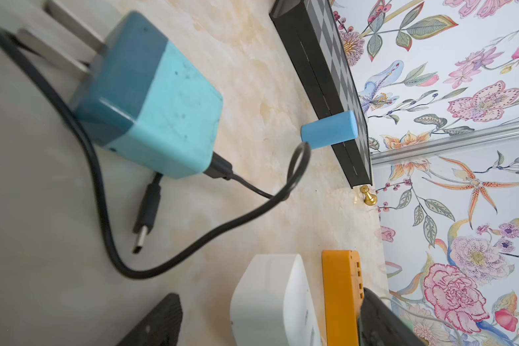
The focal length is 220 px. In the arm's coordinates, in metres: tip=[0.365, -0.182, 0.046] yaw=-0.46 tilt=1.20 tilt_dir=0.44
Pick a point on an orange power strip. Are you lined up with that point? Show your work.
Orange power strip: at (341, 296)
Going straight down, the gripper lands at: (272, 306)
Offset right in the picture ≈ 0.163 m
Offset up in the picture ≈ -0.012 m (as if seen from straight overhead; perspective puts the point's pixel above the landing spot)
Picture right, in the arm's axes = (cos(yaw), sin(yaw)) = (cos(-0.46), sin(-0.46)) = (0.896, -0.444)
Picture up, in the arm's axes = (-sin(yaw), cos(yaw)) = (0.444, 0.896)
Move = offset right · picture right + offset up · picture up = 0.163 · (0.896, -0.444) + (-0.012) · (0.444, 0.896) = (0.141, -0.083) m
New position = tip + move = (0.365, -0.182) + (0.141, -0.083) = (0.506, -0.265) m
Distance to move = √(0.141² + (-0.083)²) = 0.164 m
Lined up (within 0.02 m)? 0.164 ≥ 0.02, so no
